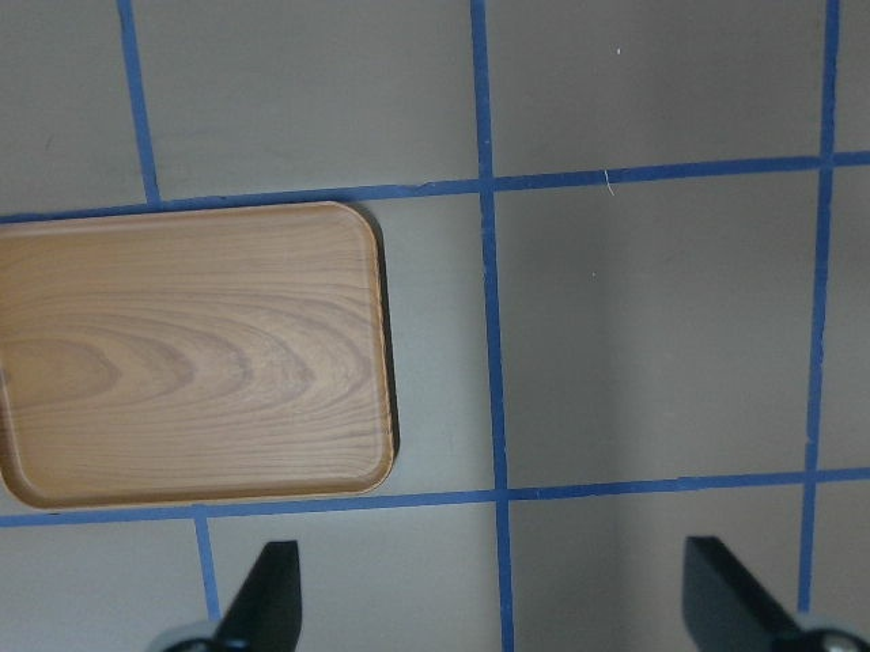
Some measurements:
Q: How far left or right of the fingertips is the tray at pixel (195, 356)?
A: Around 199 millimeters to the left.
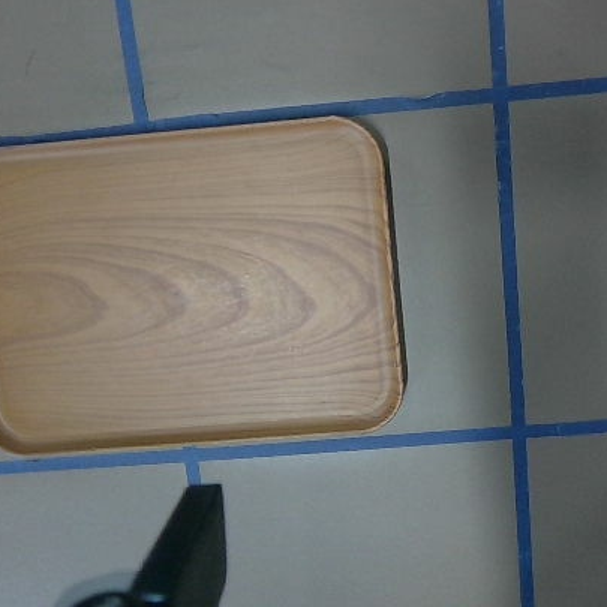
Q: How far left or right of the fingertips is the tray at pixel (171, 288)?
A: Around 158 millimeters to the left.
